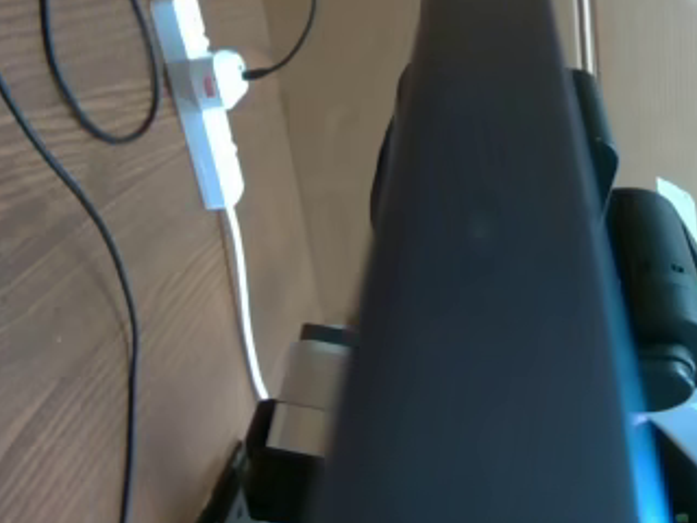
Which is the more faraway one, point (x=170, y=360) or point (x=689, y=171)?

Point (x=689, y=171)

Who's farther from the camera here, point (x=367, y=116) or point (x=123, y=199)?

Point (x=367, y=116)

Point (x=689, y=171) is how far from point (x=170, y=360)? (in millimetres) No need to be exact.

Approx. 756 millimetres

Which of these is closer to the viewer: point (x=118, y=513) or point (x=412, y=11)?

Point (x=118, y=513)

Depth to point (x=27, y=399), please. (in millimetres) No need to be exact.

Approx. 437 millimetres

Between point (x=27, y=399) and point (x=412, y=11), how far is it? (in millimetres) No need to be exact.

Approx. 714 millimetres

